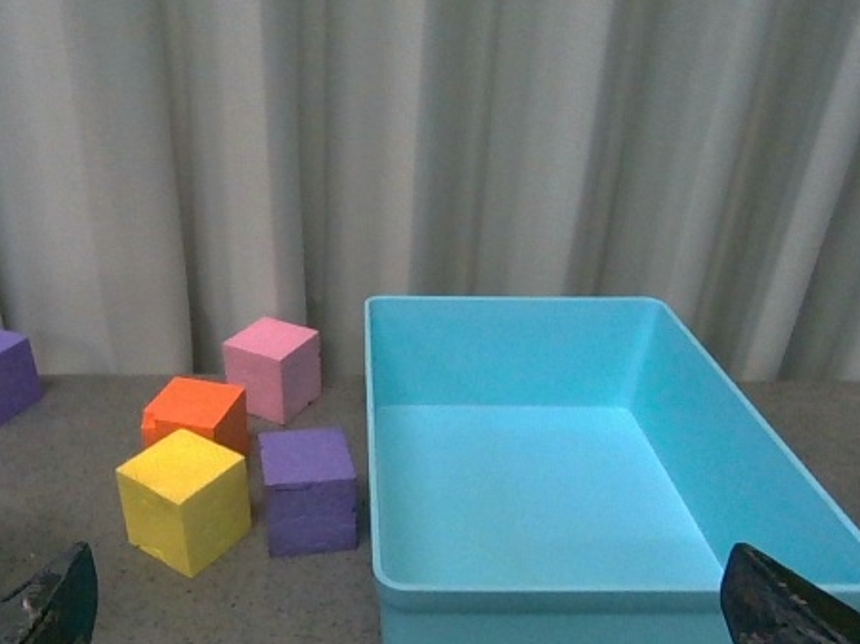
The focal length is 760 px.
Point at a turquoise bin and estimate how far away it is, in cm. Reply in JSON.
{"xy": [570, 465], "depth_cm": 58.5}
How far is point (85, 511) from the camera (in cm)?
54.3
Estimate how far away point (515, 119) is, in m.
0.65
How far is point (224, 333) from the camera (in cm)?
73.0
